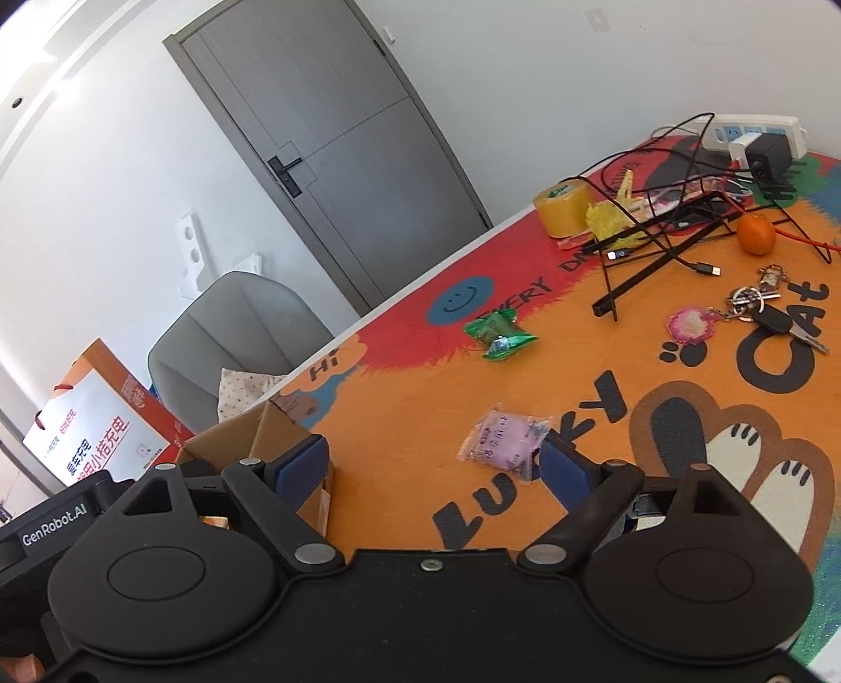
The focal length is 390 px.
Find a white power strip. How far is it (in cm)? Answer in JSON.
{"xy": [725, 129], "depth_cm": 37.5}
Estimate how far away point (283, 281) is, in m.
1.905
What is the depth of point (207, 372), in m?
0.913
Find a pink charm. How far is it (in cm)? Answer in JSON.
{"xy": [690, 326], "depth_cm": 27.0}
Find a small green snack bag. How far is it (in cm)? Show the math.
Position in the image: (498, 330)
Edge pixels: (489, 314), (512, 353)
Size in pixels = sqrt((512 - 489)**2 + (353 - 314)**2) = 45 px
Real size ~ 4.2 cm
Distance = focal length * real size / size in pixels = 390 * 4.2 / 45 = 36.4 cm
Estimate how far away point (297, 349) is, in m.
1.025
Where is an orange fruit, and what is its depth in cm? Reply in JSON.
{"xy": [755, 231], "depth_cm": 25.7}
